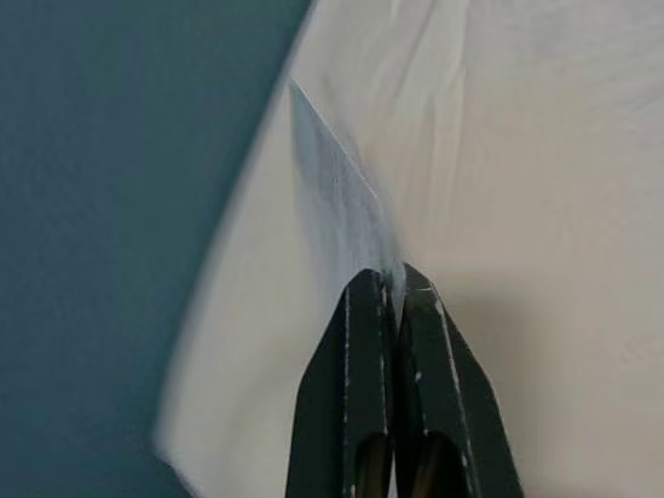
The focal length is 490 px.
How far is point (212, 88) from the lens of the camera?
0.307 metres

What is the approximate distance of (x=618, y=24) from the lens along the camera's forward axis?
0.676 ft

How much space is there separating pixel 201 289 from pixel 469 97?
18.9 centimetres

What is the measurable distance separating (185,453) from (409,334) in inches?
8.57

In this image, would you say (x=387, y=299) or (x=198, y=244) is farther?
(x=198, y=244)

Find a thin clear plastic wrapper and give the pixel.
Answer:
(336, 197)

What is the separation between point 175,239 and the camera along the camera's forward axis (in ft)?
0.966

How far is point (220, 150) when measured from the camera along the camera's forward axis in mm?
311

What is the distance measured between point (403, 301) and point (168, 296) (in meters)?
0.236

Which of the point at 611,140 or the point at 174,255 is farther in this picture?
the point at 174,255

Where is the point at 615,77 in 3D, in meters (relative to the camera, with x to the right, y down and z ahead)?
(0.114, -0.069, 0.191)

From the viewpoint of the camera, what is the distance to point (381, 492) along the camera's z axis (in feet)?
0.215

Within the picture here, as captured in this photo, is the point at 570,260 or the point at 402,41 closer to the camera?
the point at 570,260

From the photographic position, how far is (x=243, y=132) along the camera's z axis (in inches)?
12.63

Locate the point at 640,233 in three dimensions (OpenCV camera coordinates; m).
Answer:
(0.097, -0.005, 0.150)

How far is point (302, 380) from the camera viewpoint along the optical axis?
0.075 metres

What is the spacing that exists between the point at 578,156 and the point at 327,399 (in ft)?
0.515

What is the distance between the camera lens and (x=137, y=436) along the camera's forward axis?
0.291m
